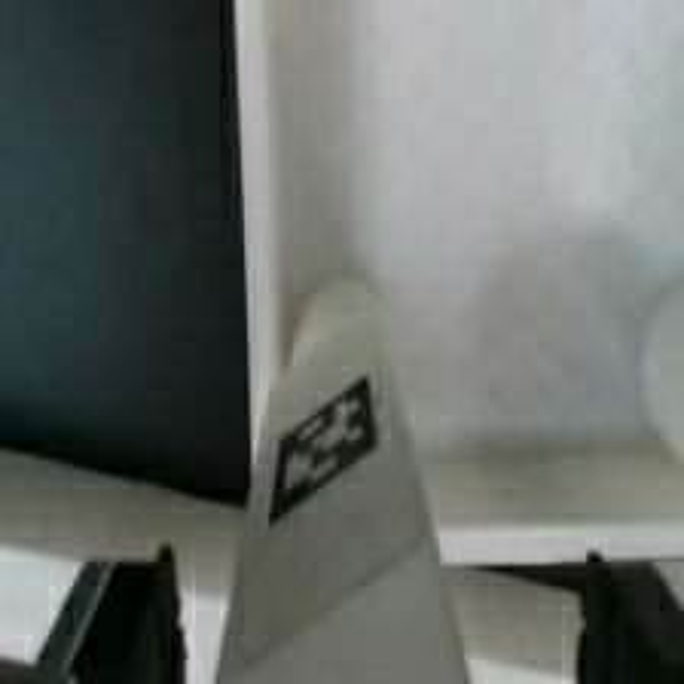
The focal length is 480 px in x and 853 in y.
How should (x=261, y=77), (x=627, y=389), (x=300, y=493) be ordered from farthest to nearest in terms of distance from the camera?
(x=627, y=389) → (x=261, y=77) → (x=300, y=493)

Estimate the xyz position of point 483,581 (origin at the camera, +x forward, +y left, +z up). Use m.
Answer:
(0.164, -0.047, -0.047)

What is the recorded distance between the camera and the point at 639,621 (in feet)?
0.23

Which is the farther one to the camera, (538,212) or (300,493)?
(538,212)

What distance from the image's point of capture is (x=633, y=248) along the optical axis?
14.9 centimetres

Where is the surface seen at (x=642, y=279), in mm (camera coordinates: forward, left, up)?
(151, -92, 10)

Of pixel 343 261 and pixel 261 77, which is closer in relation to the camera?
pixel 261 77

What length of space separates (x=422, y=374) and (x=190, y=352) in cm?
7.3

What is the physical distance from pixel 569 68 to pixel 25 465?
0.581 ft

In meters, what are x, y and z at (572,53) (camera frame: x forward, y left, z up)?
(0.139, -0.065, 0.046)

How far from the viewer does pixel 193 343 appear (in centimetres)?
15.0

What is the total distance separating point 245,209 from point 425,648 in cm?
7.3

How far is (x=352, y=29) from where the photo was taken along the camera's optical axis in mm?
134

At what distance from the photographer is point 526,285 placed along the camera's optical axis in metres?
0.15

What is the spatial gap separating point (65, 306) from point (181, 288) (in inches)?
1.36

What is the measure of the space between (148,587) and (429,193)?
0.10 m

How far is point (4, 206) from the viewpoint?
5.51 inches

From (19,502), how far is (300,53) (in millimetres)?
109

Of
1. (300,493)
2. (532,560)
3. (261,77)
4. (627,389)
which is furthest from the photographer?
(627,389)

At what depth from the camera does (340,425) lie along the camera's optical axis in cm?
9.0

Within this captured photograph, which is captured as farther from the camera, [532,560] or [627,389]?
[627,389]

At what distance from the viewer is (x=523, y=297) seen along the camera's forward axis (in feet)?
0.49

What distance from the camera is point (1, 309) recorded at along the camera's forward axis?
145 millimetres
